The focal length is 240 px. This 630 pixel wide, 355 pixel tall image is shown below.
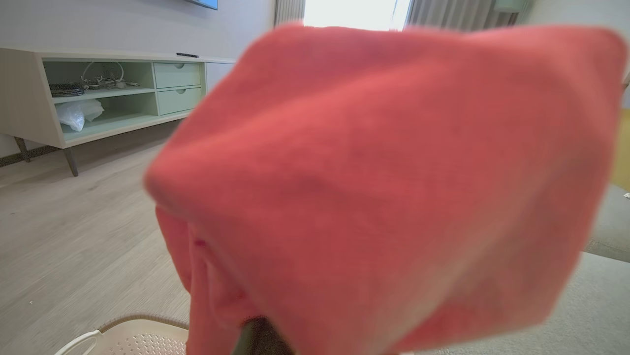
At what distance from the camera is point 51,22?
41.35 inches

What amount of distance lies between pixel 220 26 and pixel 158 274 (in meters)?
2.32

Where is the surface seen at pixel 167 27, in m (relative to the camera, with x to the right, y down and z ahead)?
(-1.041, -1.065, 1.689)

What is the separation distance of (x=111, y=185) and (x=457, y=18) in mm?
3774

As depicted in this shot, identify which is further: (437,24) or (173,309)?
(437,24)

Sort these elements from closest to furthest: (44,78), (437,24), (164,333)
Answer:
(164,333) < (44,78) < (437,24)

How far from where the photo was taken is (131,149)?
139.9 cm

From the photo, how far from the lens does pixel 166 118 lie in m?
1.42

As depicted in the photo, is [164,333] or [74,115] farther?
[74,115]

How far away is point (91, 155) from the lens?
1.27 meters

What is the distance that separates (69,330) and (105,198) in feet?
1.93

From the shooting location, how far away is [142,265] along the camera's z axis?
2.312 feet

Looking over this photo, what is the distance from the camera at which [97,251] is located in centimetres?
72.6

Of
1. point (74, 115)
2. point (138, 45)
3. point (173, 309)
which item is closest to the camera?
point (173, 309)

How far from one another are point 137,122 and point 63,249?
2.539 feet

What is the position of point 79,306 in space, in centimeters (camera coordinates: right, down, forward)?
(-57.2, 31.3, 56.8)

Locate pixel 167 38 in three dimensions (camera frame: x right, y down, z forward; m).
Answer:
(-1.050, -0.993, 1.702)

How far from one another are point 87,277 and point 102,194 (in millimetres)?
468

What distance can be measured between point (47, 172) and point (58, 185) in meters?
0.16

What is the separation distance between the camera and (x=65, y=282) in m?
0.62

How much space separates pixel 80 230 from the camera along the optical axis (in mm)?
793

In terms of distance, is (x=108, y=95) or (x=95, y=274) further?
(x=108, y=95)

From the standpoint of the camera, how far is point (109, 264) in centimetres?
69.3
